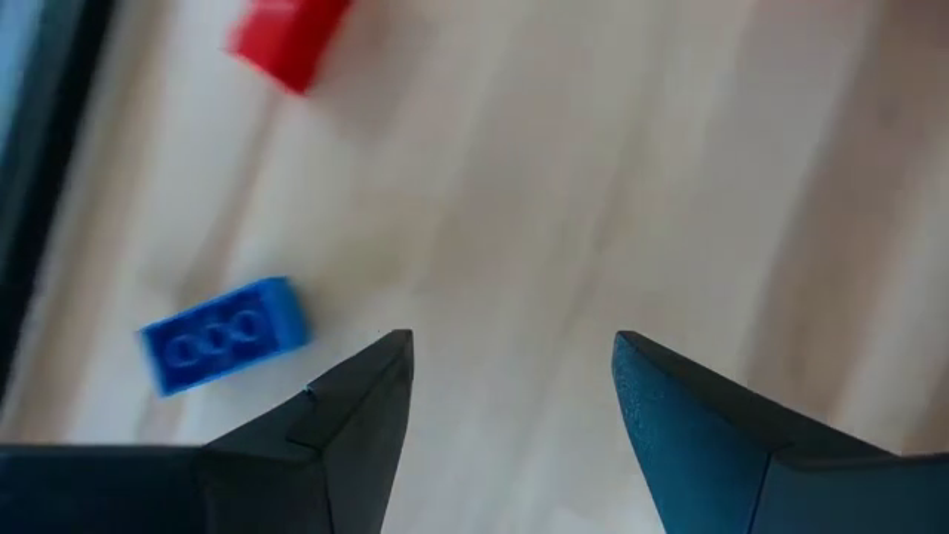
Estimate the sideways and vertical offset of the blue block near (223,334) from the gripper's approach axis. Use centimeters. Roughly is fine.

12 to the left, 4 down

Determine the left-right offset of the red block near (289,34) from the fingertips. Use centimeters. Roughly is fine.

9 to the left

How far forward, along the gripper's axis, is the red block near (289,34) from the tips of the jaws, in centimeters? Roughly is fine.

11

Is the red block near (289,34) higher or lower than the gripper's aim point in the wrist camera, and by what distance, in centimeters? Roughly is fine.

8 up

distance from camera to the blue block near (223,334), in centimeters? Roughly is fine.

21

